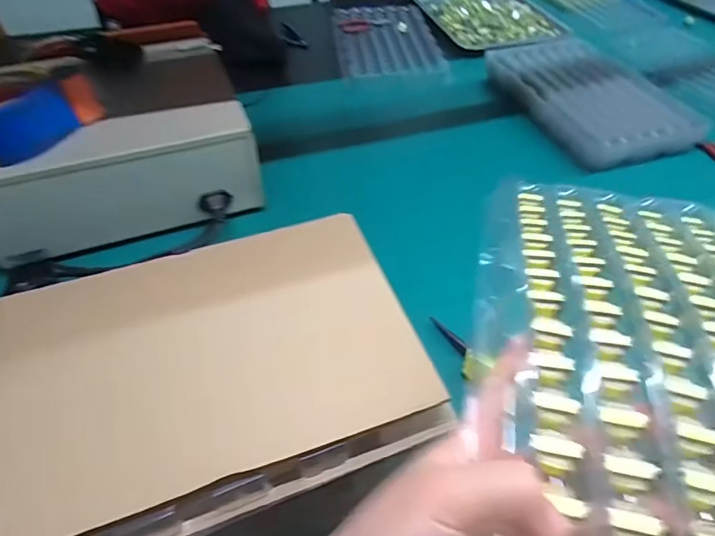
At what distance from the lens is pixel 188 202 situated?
1.957 ft

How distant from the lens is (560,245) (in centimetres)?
30.6

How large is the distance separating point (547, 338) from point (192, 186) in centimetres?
48.3

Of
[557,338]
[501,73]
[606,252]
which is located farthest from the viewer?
[501,73]

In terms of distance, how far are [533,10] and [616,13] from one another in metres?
0.202

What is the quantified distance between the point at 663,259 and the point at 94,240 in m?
0.608

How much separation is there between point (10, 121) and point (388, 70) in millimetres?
639

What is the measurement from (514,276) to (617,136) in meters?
0.578

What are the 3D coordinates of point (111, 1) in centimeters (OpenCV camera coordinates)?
(-52.0, -56.2, 97.6)

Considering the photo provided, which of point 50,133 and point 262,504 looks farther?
point 50,133

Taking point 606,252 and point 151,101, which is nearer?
point 606,252

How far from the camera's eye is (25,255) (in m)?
0.552

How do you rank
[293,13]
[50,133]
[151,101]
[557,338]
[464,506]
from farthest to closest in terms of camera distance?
[293,13]
[151,101]
[50,133]
[557,338]
[464,506]

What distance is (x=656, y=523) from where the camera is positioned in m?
0.184

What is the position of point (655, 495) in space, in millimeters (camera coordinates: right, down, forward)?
(127, 97, 195)

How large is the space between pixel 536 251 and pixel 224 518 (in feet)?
0.912

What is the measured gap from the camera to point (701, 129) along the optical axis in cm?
70.7

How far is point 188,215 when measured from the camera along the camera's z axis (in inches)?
23.90

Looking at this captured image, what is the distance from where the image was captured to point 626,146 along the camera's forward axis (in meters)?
0.701

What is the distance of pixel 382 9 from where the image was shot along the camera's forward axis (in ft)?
3.465

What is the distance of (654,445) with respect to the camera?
8.05 inches

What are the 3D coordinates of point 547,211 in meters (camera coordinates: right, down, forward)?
(0.144, -0.043, 0.349)

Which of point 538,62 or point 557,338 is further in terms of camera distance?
point 538,62
